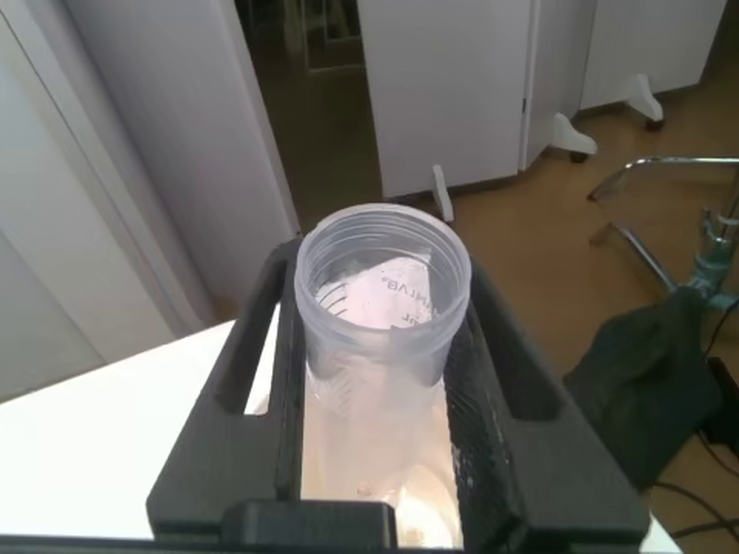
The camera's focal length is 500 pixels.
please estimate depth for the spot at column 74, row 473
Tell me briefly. About 24.4 centimetres.
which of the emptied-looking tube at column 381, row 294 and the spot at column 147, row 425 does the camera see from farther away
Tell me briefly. the spot at column 147, row 425
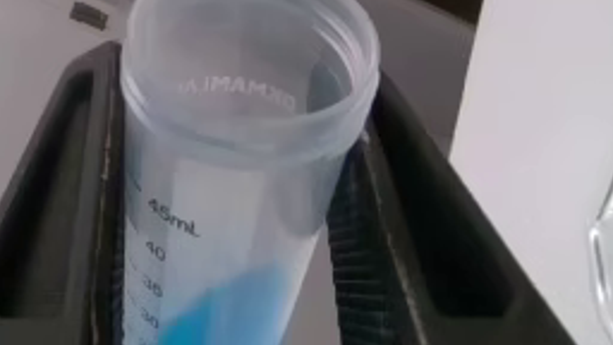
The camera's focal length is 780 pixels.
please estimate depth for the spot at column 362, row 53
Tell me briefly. About 10.6 centimetres.
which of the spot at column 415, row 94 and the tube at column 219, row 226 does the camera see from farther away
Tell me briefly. the spot at column 415, row 94
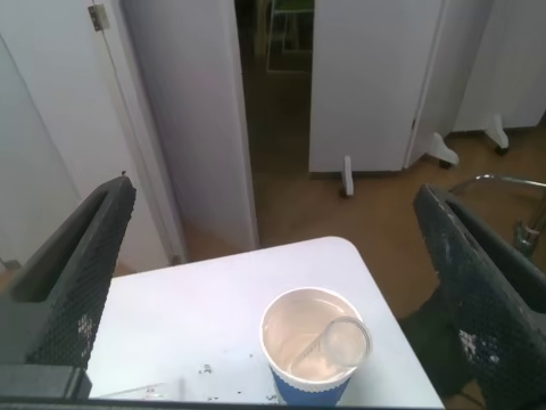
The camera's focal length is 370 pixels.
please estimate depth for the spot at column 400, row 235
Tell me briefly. About 140.0 centimetres.
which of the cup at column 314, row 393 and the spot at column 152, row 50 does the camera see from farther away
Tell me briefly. the spot at column 152, row 50
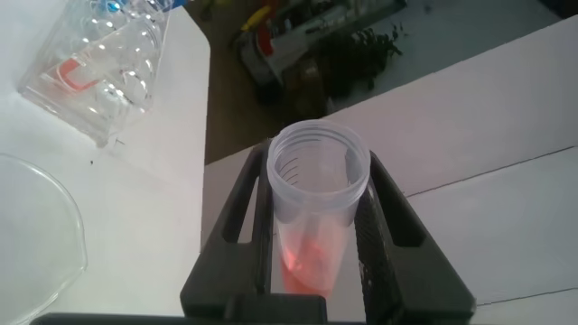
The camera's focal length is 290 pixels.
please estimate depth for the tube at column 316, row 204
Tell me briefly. About 9.7 centimetres.
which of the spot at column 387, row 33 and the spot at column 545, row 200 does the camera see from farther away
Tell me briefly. the spot at column 387, row 33
